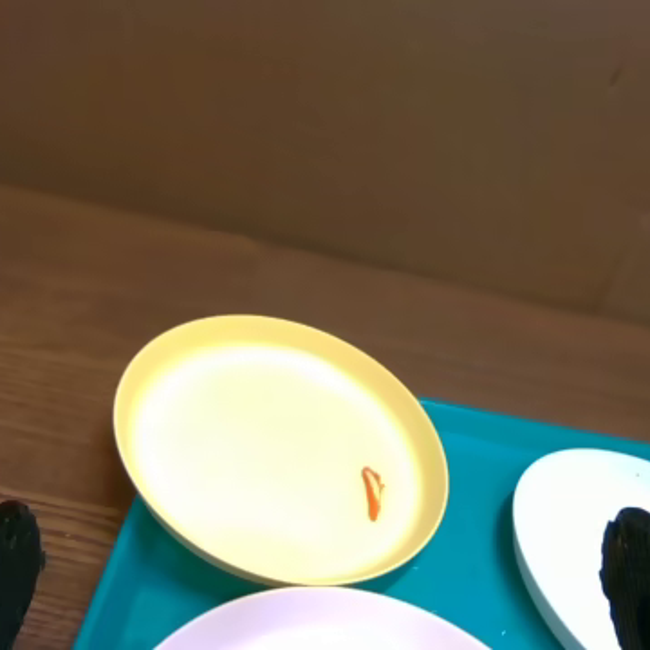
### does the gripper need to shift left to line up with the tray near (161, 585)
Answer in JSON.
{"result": true}

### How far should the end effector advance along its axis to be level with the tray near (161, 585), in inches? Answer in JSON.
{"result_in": 4}

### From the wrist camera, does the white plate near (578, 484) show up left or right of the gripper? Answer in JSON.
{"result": "right"}

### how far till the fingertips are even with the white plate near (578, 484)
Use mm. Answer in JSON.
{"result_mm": 212}

